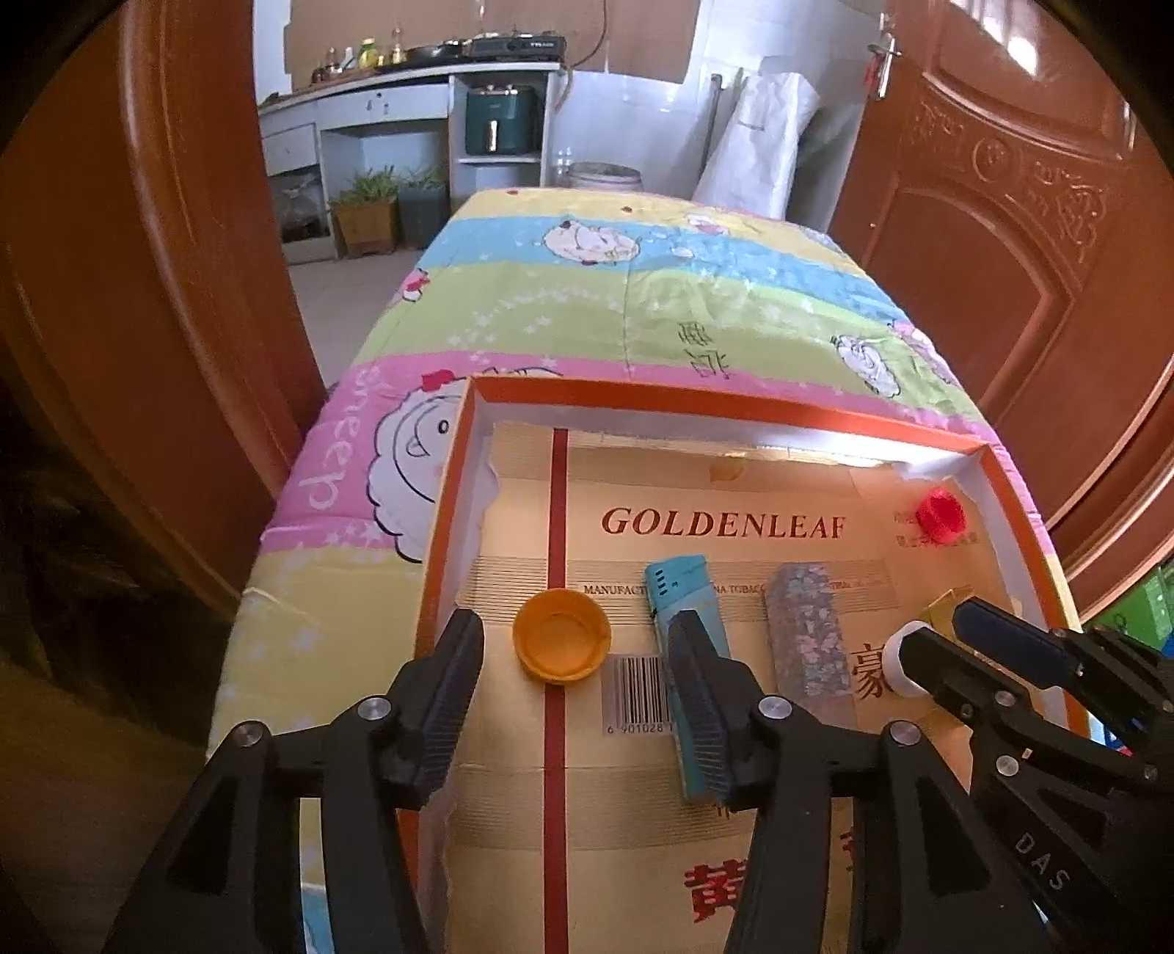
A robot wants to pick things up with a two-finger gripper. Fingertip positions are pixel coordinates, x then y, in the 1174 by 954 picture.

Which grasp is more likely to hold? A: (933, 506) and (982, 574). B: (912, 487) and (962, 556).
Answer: B

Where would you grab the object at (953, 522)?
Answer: [[911, 484], [966, 555]]

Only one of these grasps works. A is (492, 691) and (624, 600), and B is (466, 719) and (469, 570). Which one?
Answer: A

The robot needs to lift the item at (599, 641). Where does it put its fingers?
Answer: [[510, 713], [605, 581]]

